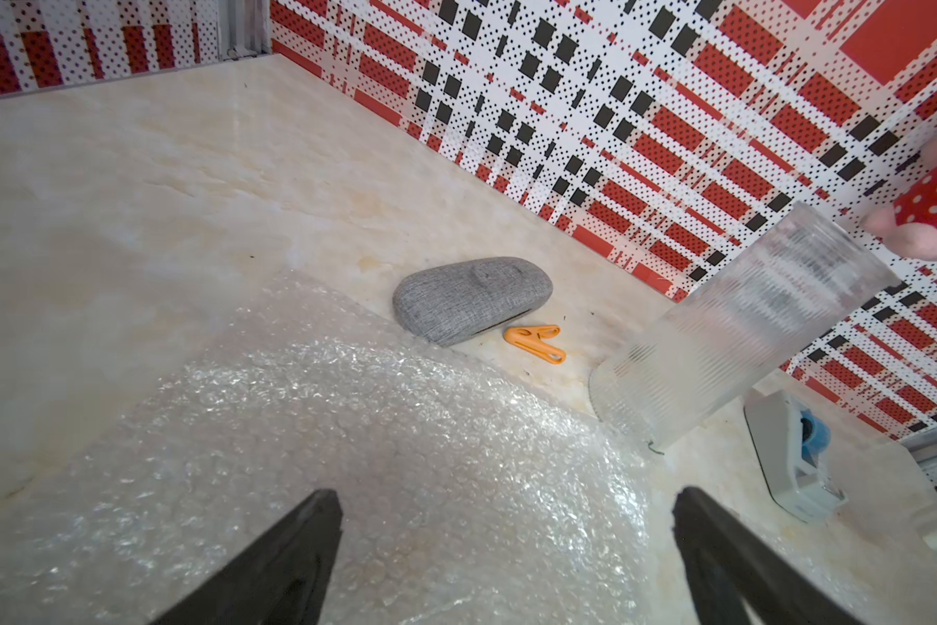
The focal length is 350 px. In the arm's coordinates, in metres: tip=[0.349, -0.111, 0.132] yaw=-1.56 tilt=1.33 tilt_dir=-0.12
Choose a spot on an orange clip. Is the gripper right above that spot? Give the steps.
Orange clip: at (525, 337)
Going straight down, the gripper lands at: (388, 595)
Error right in the picture ≈ 0.077 m
Error up in the picture ≈ 0.177 m
Picture right, in the arm's axes = (cos(yaw), sin(yaw)) = (cos(-1.56), sin(-1.56)) = (0.011, -1.000)
Picture up, in the arm's axes = (-sin(yaw), cos(yaw)) = (1.000, 0.011)
Move = error right * picture right + error up * picture up = 0.077 * (0.011, -1.000) + 0.177 * (1.000, 0.011) = (0.178, -0.075) m
Target = tip + move = (0.349, -0.111) + (0.178, -0.075) = (0.527, -0.186) m
Length of the move = sqrt(0.178^2 + (-0.075)^2) = 0.193 m
Lined up (within 0.02 m)? 0.193 >= 0.02, so no
